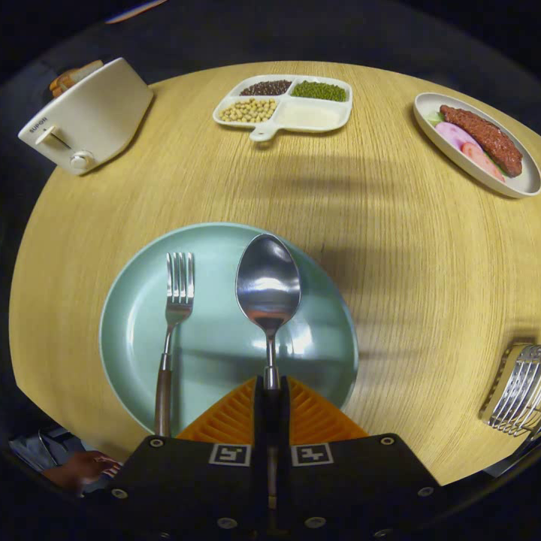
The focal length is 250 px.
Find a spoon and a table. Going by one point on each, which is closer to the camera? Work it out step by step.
Spoon: at (268, 289), depth ≈ 15.2 cm
Table: at (424, 286), depth ≈ 17.6 cm
Comparison: 15.2 < 17.6
Answer: spoon
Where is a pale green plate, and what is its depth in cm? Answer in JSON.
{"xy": [131, 330], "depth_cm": 18.7}
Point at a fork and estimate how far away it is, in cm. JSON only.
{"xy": [172, 323], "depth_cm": 18.3}
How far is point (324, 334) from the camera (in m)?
0.17
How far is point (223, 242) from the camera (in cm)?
18.4
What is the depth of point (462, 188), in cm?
18.5
